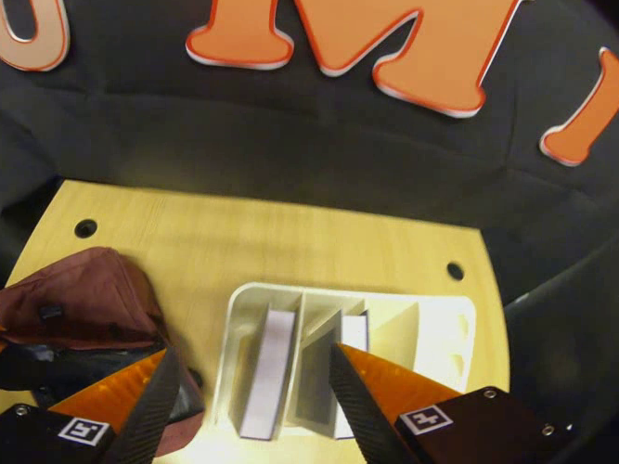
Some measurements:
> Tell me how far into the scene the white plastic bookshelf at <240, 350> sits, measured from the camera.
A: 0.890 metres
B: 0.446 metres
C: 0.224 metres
B
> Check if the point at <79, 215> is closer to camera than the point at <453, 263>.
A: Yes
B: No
A
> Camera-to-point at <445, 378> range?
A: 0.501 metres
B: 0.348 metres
B
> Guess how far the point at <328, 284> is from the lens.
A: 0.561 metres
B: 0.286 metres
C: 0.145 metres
A
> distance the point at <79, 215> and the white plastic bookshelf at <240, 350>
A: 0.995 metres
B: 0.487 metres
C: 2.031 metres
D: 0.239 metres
B
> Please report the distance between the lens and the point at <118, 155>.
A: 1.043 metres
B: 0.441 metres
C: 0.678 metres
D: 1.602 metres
B
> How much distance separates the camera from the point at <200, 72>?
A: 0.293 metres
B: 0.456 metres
A
